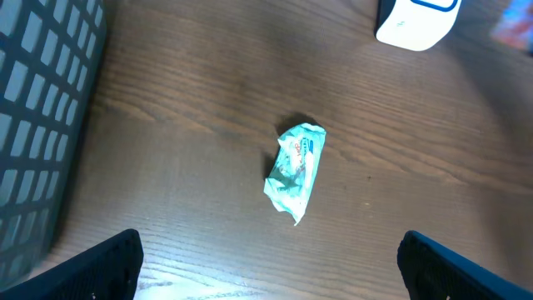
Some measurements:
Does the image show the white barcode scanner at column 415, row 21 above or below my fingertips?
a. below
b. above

b. above

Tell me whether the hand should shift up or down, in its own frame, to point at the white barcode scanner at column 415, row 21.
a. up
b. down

a. up

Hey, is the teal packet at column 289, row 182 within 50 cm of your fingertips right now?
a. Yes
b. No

a. Yes

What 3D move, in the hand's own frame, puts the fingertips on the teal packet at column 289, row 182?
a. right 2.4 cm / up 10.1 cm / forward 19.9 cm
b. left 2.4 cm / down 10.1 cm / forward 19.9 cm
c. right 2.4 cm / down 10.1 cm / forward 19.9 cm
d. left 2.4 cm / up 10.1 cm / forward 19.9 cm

c. right 2.4 cm / down 10.1 cm / forward 19.9 cm

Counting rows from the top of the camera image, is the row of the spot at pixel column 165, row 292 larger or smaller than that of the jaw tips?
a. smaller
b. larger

b. larger

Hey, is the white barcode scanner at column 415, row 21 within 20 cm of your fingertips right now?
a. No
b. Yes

a. No

